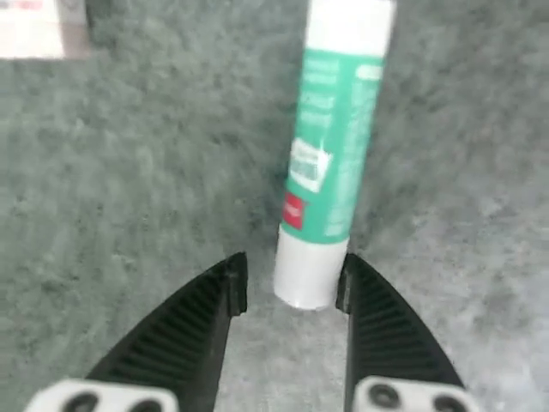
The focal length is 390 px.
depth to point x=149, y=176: 0.118 meters
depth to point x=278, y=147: 0.117 meters
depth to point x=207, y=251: 0.129 meters
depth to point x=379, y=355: 0.087 meters
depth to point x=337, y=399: 0.158 meters
